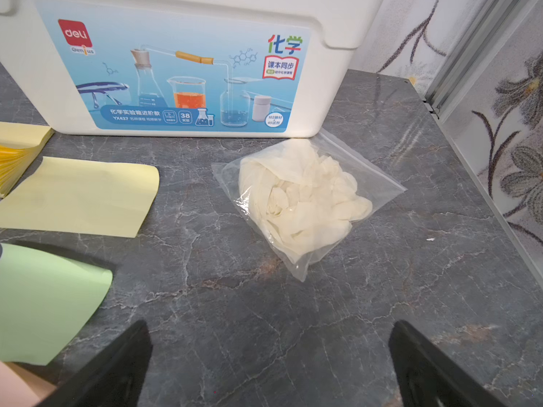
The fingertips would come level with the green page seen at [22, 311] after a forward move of 43 mm.
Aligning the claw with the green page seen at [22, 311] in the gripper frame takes 155 mm left and 41 mm down.
